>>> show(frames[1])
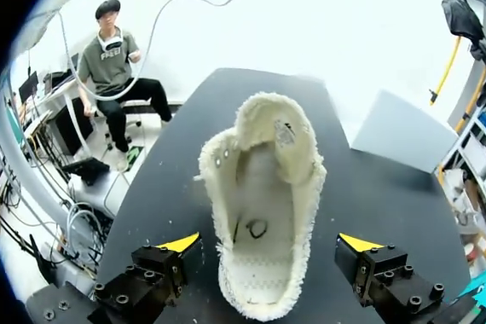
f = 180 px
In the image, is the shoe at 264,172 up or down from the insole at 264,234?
Up

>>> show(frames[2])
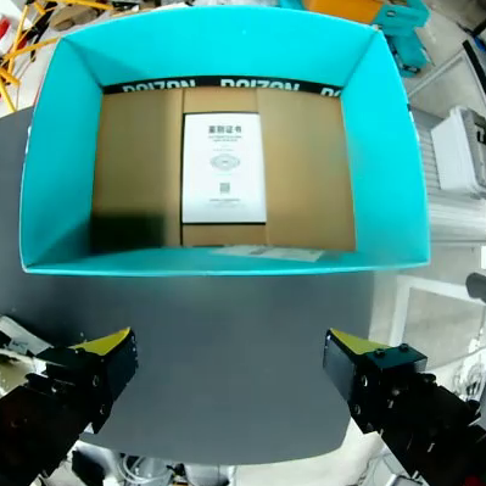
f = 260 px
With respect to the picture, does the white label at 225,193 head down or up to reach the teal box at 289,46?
Up

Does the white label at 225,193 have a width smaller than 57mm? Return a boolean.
False

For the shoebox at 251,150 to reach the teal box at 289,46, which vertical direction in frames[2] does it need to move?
Up

